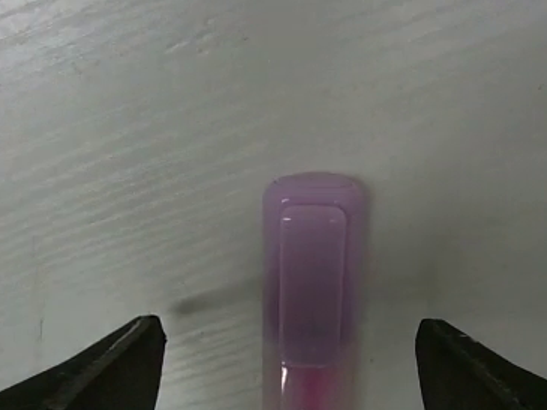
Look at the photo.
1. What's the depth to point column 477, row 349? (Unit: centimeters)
Approximately 11.4 cm.
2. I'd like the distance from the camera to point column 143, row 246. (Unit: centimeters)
Approximately 15.2 cm.
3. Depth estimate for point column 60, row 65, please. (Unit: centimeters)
Approximately 14.2 cm.
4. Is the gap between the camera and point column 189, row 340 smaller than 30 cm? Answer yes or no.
Yes.
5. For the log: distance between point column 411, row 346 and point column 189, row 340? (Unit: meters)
Approximately 0.060 m.
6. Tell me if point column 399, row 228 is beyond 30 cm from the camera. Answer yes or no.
No.
